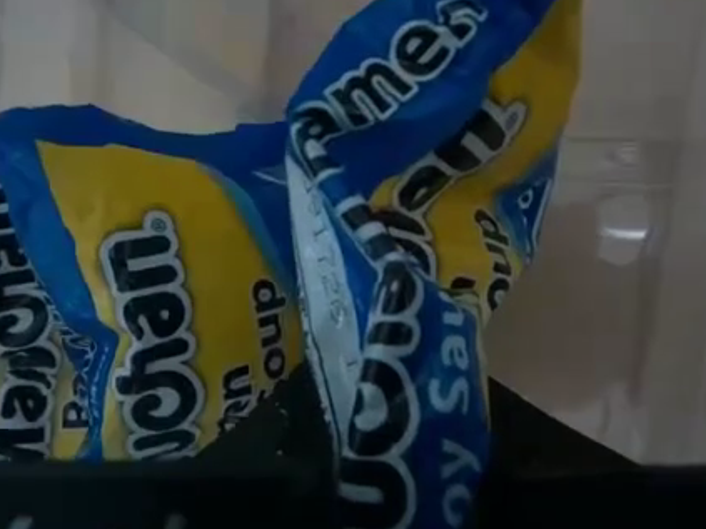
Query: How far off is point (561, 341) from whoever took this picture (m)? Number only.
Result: 0.171
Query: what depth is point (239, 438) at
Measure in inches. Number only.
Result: 2.5
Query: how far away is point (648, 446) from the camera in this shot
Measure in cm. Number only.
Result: 16.4
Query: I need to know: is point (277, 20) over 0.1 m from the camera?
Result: Yes.
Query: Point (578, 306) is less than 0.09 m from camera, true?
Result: No.
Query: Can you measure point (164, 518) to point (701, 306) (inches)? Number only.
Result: 6.7
